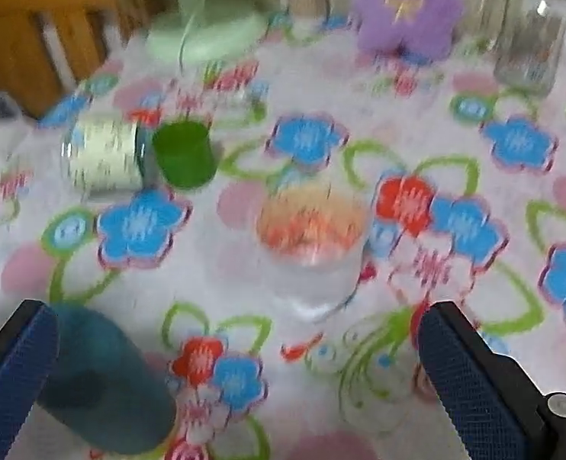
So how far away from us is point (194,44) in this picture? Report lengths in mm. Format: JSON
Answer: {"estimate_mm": 562}
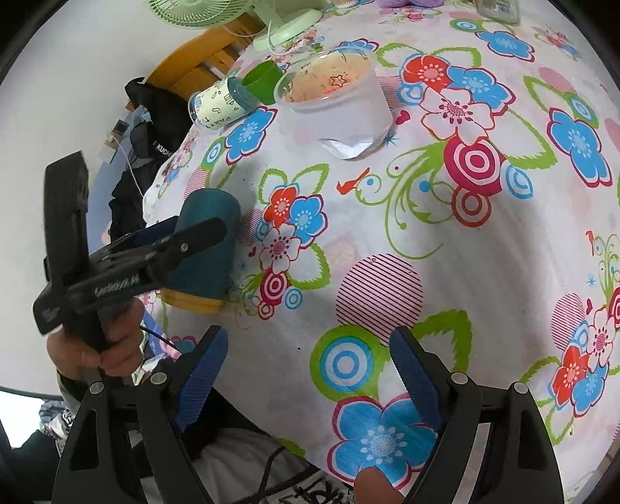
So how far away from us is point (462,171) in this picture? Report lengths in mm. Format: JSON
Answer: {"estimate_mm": 133}
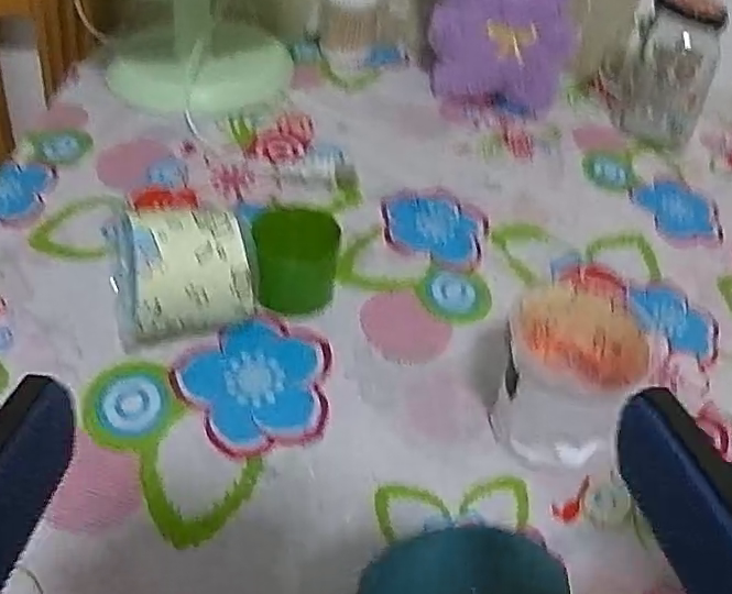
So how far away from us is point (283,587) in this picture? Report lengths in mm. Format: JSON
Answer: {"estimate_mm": 278}
